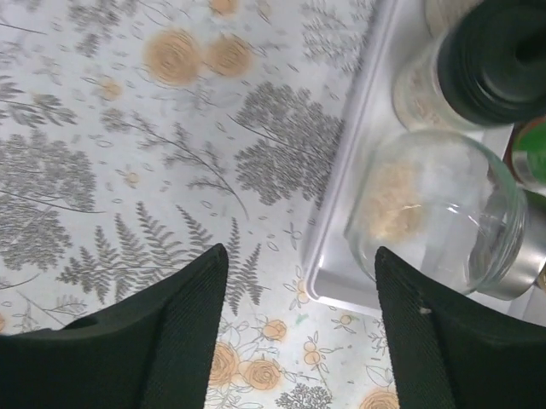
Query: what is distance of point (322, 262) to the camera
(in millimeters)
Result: Around 283 millimeters.
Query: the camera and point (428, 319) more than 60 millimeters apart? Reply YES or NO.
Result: YES.
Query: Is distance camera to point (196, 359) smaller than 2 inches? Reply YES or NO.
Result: NO.
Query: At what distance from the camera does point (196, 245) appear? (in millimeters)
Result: Around 289 millimeters.
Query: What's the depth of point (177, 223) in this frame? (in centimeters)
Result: Around 28.8 centimeters.
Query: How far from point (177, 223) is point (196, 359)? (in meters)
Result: Around 0.190 meters.
